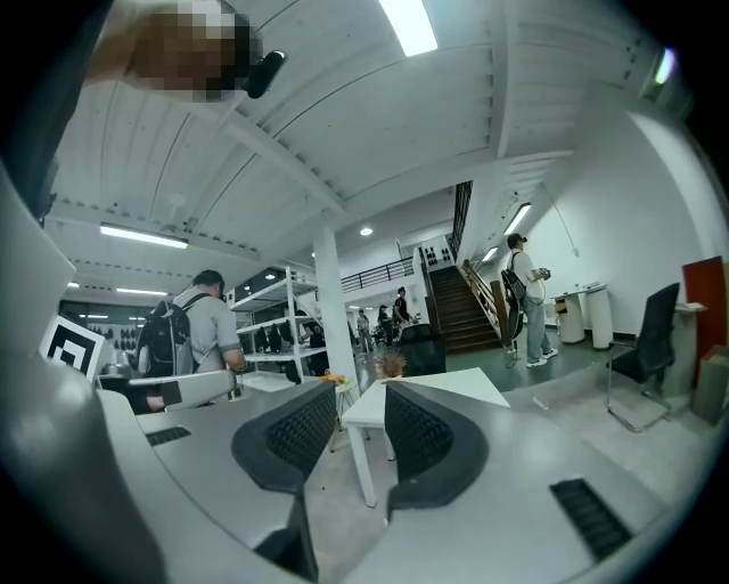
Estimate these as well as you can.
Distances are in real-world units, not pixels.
The estimated distance from the spot at pixel (301, 178) to the spot at pixel (326, 199) is 1.4 ft.
The estimated distance from the spot at pixel (318, 149) to the spot at pixel (432, 368) is 7.9 ft.
The estimated distance from the spot at pixel (283, 153) to the spot at pixel (424, 333) is 7.1 ft.
In camera coordinates, the spot at pixel (283, 153) has a depth of 3.9 ft.
The spot at pixel (432, 368) has a depth from the camera of 5.1 ft.
The distance between the camera and the spot at pixel (301, 178) comes out to 4.8 ft.
From where the picture was taken, the spot at pixel (424, 333) is about 5.4 ft away.
